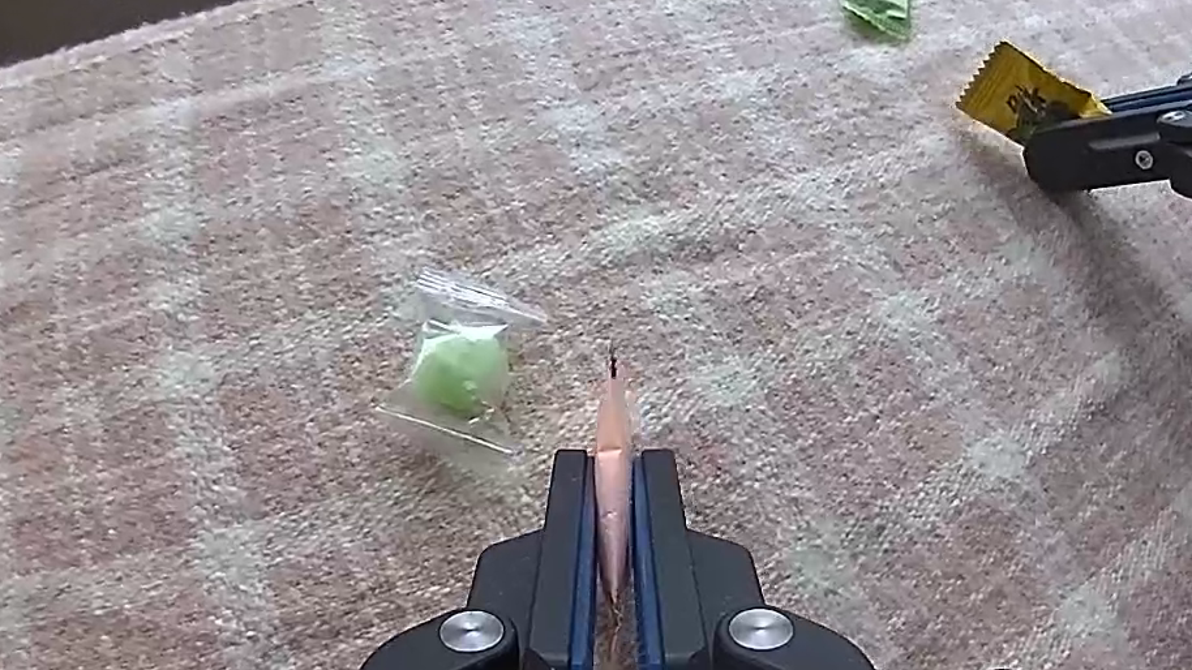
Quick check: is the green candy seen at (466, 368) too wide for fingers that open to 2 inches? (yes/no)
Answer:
No.
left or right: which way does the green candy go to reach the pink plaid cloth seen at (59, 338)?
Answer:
left
